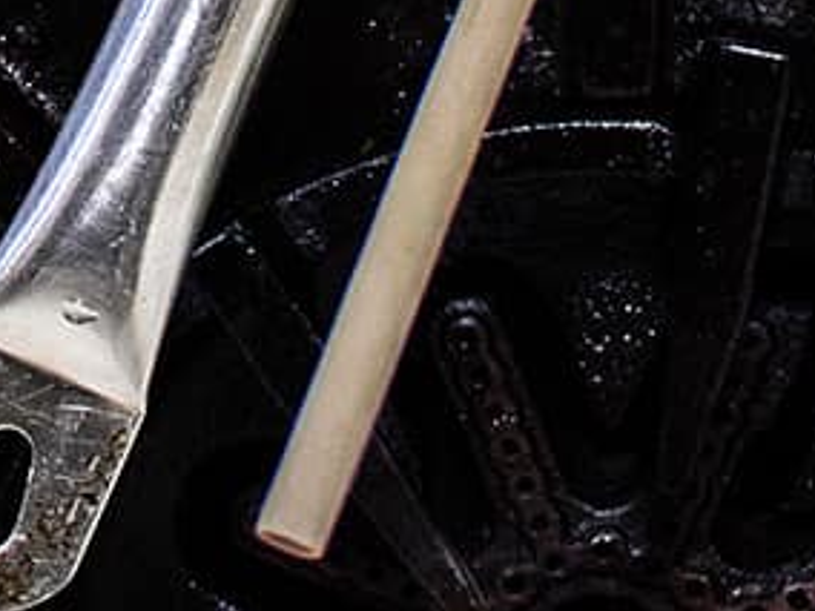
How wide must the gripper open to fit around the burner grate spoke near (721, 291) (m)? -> 0.013 m.
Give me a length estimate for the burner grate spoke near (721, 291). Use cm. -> 8.4 cm.
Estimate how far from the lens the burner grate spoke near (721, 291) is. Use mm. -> 750 mm.
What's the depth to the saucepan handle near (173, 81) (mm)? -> 721 mm.
